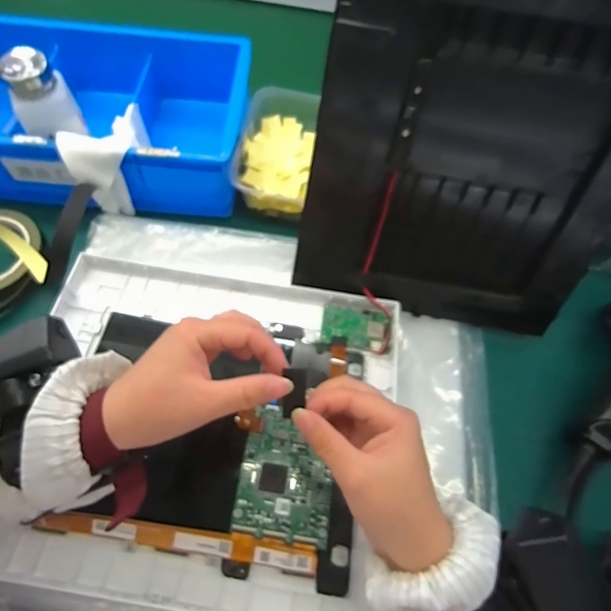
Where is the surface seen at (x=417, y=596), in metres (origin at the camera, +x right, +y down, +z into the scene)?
(0.056, 0.147, 0.213)

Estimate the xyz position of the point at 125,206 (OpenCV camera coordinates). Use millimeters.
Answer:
(-186, -103, 417)

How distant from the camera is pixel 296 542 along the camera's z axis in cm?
29.6

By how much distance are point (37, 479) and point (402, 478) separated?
0.623 feet

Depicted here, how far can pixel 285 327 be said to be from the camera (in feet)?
1.22

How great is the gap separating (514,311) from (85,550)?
393mm

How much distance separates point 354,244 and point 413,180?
0.232ft

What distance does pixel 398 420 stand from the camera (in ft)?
0.79

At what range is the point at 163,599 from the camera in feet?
0.90

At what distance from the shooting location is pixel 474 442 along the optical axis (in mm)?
347

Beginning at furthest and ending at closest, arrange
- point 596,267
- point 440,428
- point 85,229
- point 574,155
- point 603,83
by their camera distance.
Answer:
point 596,267 → point 85,229 → point 440,428 → point 574,155 → point 603,83

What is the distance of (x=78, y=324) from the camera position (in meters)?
0.36

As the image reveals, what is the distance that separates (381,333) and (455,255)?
0.09 m

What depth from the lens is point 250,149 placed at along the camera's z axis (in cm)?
44.5

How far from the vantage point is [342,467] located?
0.756 ft

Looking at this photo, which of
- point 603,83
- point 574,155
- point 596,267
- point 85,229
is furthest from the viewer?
point 596,267

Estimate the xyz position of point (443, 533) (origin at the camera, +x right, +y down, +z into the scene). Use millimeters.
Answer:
(76, 127, 235)

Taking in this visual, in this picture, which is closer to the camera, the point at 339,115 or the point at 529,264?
the point at 339,115

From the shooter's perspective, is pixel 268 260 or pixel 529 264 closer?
pixel 529 264

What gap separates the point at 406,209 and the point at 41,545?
366mm

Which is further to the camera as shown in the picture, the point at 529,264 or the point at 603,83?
the point at 529,264

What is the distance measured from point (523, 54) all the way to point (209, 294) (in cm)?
30.0

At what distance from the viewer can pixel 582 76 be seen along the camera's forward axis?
0.27 metres
